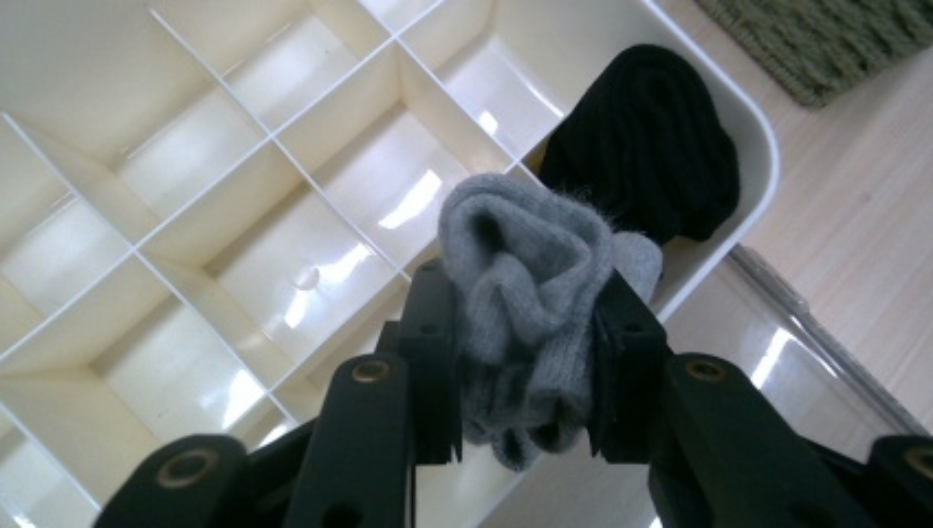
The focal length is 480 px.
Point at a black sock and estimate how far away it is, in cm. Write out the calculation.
Position in the image: (643, 141)
Endpoints: (584, 96), (729, 215)
Span in pixels = √((729 − 584)² + (215 − 96)²) = 188 px
Real span ≈ 6.0 cm
Depth = focal length × real span ÷ span in pixels = 480 × 6.0 ÷ 188 = 15.3 cm
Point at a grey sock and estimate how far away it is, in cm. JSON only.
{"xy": [529, 320], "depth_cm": 8.4}
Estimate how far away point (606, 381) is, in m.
0.08
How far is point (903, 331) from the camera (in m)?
0.23
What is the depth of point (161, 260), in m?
0.17
